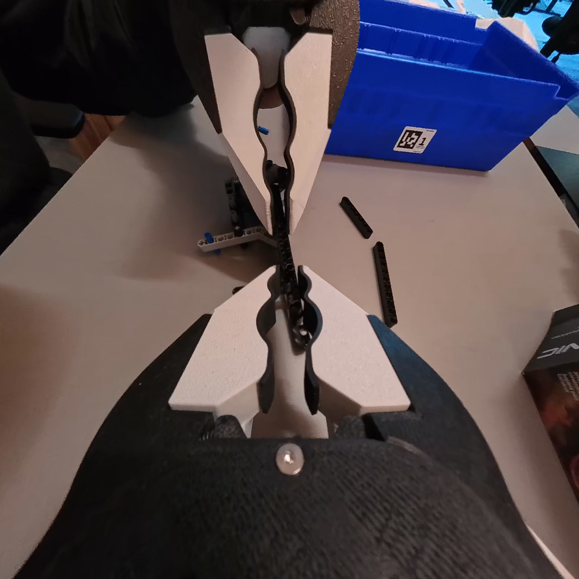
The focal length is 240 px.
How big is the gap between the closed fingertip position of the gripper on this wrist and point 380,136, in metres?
0.246

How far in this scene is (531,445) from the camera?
0.173 m

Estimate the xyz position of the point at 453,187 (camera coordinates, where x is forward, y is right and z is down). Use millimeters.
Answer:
(315, 212, -133)

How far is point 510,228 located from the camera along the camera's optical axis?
289mm

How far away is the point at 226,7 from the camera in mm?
117

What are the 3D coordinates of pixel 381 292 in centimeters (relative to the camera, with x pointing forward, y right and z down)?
(21.6, 8.2, 0.2)

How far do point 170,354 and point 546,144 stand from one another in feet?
2.070

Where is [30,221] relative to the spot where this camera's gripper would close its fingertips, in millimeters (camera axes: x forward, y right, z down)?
(73, -241, -49)

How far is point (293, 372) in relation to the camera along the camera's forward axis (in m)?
0.176

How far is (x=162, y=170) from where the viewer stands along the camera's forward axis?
25.8 centimetres

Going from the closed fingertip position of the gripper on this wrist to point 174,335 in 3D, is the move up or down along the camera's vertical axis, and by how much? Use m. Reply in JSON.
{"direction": "down", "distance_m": 0.048}

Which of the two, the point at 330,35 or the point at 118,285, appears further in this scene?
the point at 118,285

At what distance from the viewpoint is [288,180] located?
0.153m

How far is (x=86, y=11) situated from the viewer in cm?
21.0

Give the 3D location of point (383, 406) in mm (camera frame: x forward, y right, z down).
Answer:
(63, 25, 31)

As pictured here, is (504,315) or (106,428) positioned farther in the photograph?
(504,315)

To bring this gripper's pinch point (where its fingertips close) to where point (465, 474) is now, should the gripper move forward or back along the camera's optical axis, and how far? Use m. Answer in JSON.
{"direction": "back", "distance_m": 0.102}

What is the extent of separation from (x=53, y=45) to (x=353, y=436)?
1.342ft

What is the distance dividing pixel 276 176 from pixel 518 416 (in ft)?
0.823

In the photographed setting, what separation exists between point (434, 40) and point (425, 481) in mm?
548

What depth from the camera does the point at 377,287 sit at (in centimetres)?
22.2

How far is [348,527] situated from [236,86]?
0.569 ft

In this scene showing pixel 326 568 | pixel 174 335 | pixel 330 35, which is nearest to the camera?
pixel 326 568

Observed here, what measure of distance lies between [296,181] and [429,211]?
21.3cm

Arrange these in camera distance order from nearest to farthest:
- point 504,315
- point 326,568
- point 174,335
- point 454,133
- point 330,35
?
point 326,568
point 330,35
point 174,335
point 504,315
point 454,133

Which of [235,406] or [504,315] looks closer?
[235,406]

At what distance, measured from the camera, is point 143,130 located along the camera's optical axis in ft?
0.941
